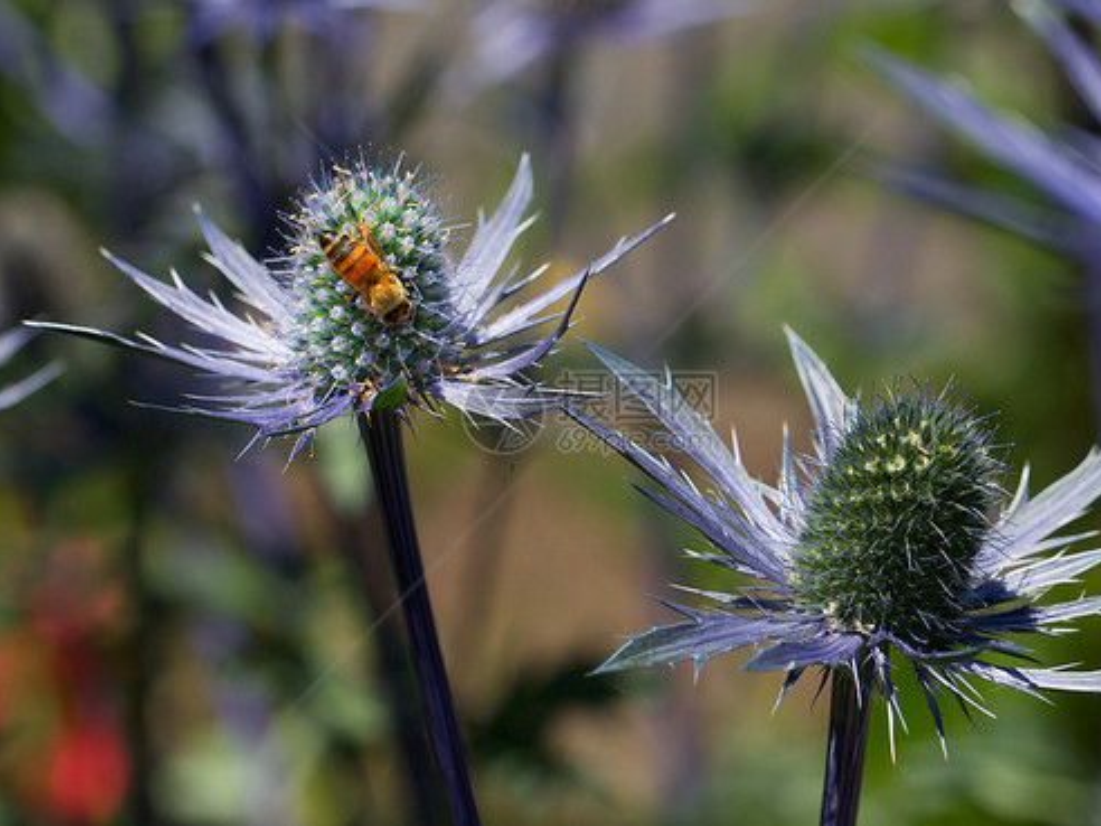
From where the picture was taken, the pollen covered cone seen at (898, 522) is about 19.9cm away.
